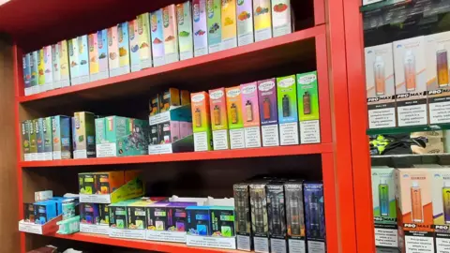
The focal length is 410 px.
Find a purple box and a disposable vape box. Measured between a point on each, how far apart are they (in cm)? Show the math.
Purple box: at (268, 112), depth ≈ 80.9 cm
Disposable vape box: at (411, 81), depth ≈ 66.5 cm
Offset in the image plane ≈ 22.3 cm
Depth offset = 80.9 − 66.5 = 14.4 cm
Distance = √(offset in the image plane² + depth offset²) = √(22.3² + 14.4²) = 26.5 cm
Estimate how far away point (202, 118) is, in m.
0.89
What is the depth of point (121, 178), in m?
1.04
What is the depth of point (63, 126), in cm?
109.6
